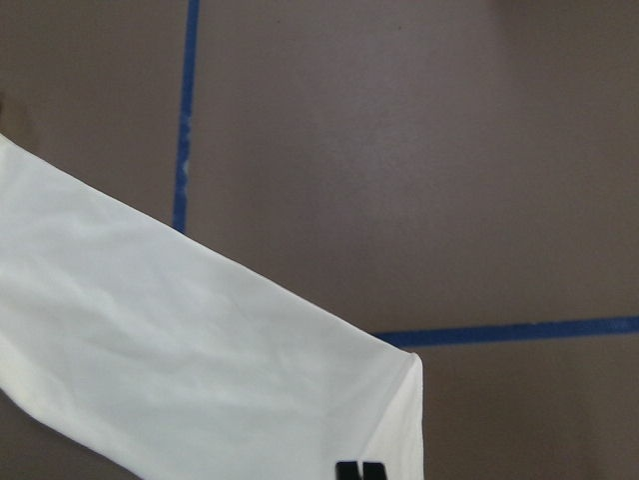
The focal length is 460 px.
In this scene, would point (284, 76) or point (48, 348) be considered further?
point (284, 76)

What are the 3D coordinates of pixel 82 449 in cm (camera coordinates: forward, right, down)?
(28.7, -14.9, 13.2)

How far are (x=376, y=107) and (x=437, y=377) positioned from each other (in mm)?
195

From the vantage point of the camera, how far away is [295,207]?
1.066 feet

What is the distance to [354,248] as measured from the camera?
1.017 ft

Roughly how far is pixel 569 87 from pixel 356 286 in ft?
0.691

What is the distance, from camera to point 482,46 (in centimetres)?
35.0

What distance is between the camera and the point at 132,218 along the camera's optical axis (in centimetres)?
33.6

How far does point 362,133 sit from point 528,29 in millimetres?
152

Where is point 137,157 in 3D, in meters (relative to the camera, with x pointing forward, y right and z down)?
(0.354, -0.141, -0.062)

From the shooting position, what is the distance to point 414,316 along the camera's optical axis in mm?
291

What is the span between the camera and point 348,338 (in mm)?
288

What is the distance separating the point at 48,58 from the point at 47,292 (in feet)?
0.696

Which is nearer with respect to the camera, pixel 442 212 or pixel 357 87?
pixel 442 212

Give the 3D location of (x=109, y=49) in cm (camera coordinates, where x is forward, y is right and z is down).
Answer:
(39.3, -18.0, -16.1)

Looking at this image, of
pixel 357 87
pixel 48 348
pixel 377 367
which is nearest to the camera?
pixel 377 367

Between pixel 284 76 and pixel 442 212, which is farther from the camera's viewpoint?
pixel 284 76

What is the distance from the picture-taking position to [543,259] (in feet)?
0.962

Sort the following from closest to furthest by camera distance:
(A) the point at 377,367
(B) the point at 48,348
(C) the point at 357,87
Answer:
(A) the point at 377,367 < (B) the point at 48,348 < (C) the point at 357,87

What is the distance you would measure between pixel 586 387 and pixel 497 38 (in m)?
0.254

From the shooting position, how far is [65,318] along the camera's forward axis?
315mm

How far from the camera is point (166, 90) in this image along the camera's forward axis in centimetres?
37.2

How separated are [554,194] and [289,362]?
20.6 centimetres
